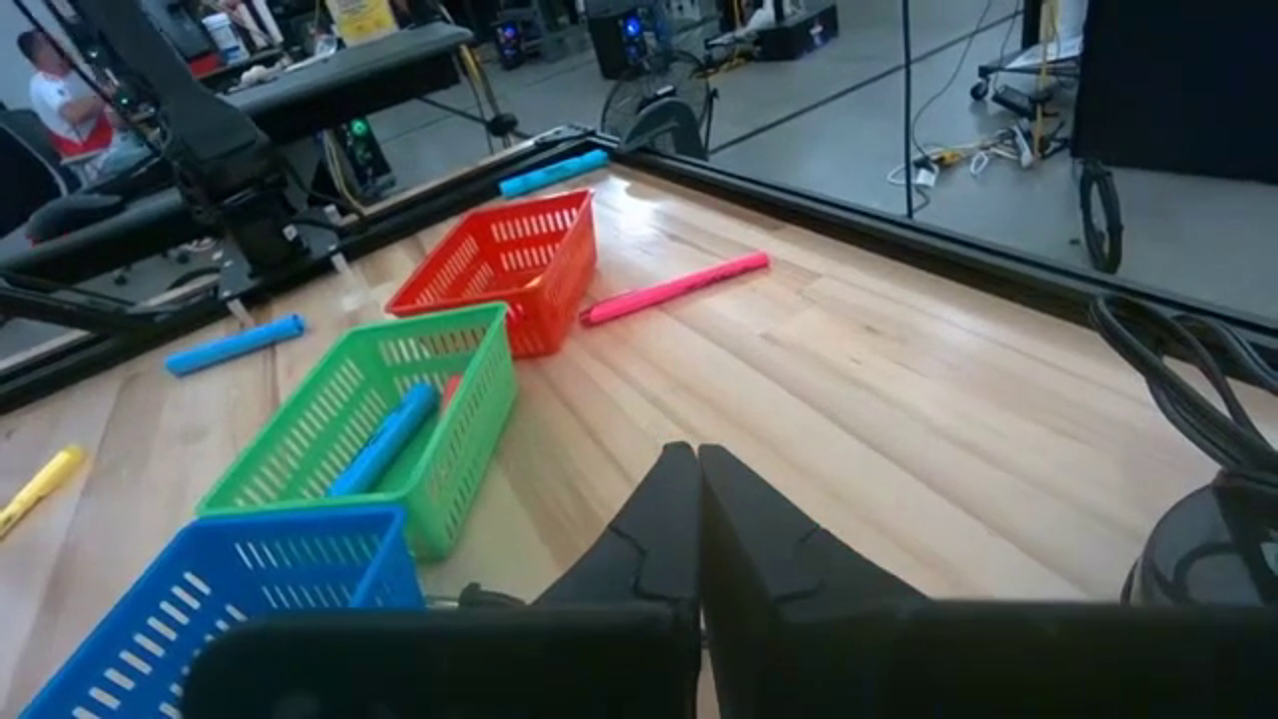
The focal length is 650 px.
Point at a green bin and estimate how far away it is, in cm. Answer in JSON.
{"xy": [402, 352], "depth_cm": 40.6}
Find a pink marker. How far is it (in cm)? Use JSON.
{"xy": [632, 300], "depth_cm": 44.5}
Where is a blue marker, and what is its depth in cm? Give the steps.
Position in the image: (184, 362)
Opposite edges: (169, 367), (301, 323)
Span in pixels = √((301 − 169)² + (367 − 323)²) = 139 px
Physical span ≈ 12.0 cm
Depth = focal length × physical span / span in pixels = 650 × 12.0 / 139 = 56.1 cm
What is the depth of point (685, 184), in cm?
61.3
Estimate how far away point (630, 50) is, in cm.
524.8
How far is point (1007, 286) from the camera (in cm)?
35.5
